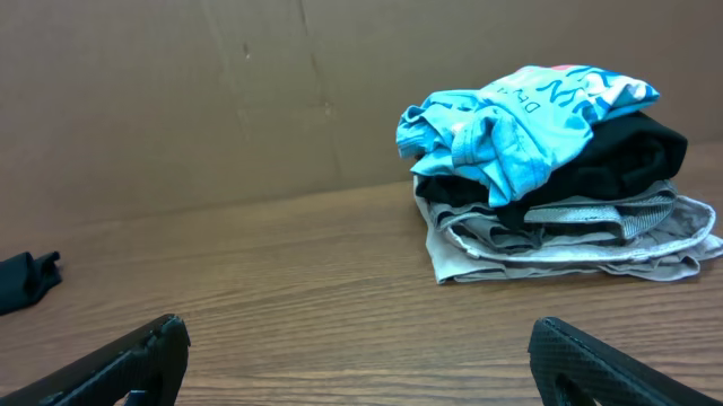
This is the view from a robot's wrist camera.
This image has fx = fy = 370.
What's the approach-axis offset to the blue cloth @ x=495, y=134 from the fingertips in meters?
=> 0.250 m
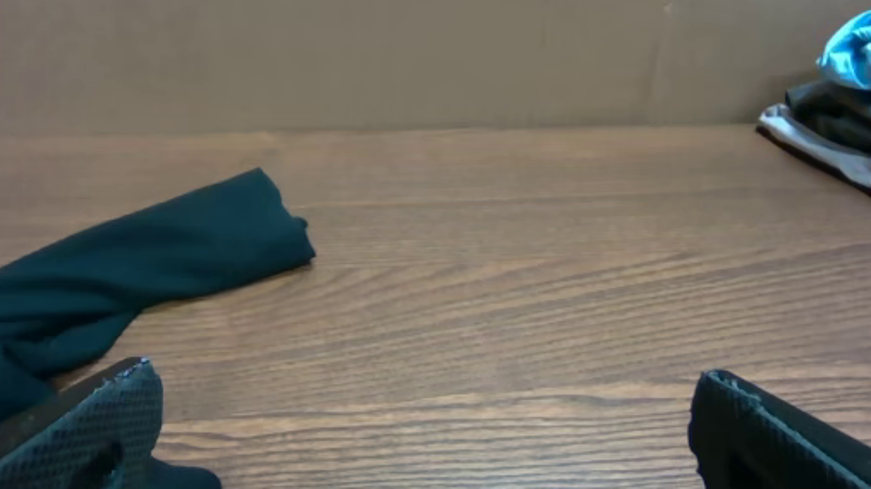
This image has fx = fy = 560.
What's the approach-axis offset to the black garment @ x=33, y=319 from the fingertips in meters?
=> 0.173 m
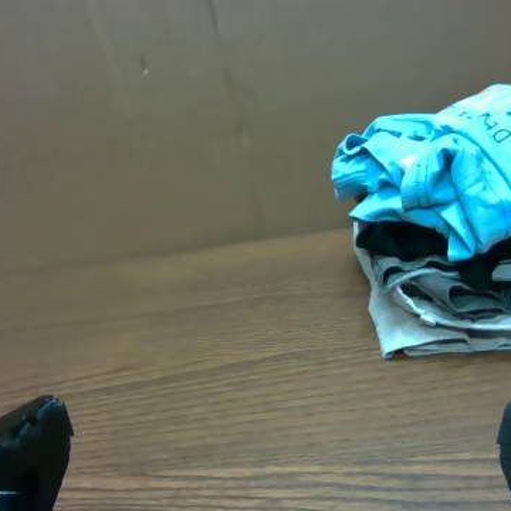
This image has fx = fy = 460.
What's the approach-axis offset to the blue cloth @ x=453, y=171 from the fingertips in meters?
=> 0.251 m
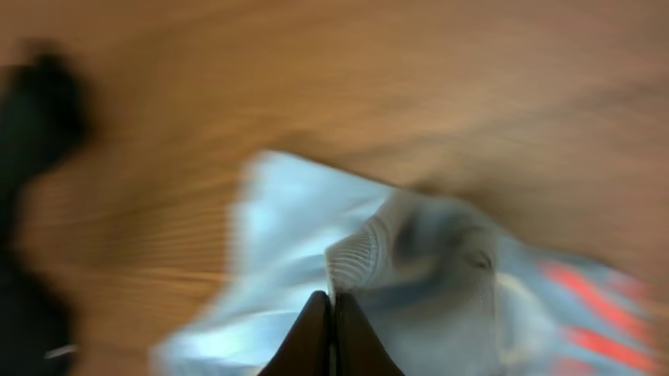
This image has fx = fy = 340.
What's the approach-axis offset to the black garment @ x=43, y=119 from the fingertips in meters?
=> 0.221 m
